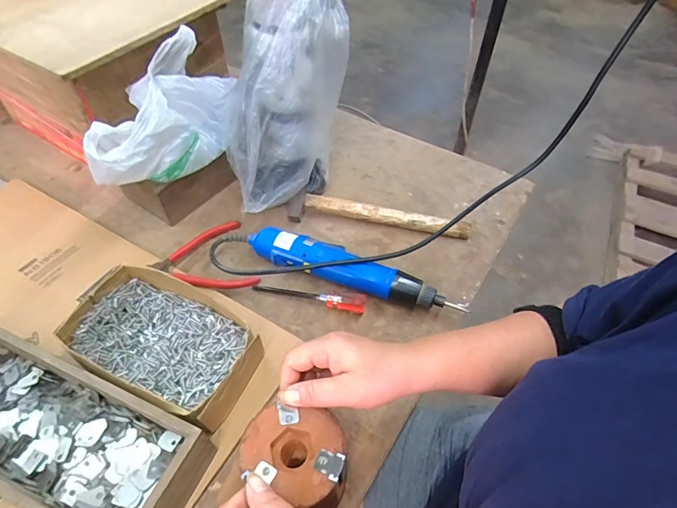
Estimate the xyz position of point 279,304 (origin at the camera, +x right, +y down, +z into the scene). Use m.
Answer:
(-0.071, 0.061, 0.502)

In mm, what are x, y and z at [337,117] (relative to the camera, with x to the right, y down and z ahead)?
(-1, -237, 741)

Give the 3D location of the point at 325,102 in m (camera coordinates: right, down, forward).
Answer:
(-0.017, -0.200, 0.564)

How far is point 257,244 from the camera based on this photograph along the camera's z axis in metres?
0.53

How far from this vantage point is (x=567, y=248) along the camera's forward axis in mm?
1413

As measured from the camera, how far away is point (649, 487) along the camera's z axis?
14.9 cm

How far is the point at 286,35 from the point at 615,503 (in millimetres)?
489

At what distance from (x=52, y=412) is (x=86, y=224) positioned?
0.844 feet

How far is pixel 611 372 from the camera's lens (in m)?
0.20

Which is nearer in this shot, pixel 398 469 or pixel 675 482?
pixel 675 482

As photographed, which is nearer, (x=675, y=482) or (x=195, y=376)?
(x=675, y=482)

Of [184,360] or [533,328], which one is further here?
[184,360]

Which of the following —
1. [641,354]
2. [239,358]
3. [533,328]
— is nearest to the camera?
[641,354]

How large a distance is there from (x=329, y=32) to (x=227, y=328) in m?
0.36

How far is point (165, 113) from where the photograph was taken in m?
0.48

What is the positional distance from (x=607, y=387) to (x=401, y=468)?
29.6cm

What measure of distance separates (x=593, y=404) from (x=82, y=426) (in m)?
0.40

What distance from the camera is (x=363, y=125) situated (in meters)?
0.73

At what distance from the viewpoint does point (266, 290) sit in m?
0.51

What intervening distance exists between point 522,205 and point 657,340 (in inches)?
17.54

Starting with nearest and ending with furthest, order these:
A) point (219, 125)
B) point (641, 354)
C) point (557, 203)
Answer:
point (641, 354), point (219, 125), point (557, 203)

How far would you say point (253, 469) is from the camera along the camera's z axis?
0.30 meters

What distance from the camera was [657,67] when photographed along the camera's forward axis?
6.919 ft
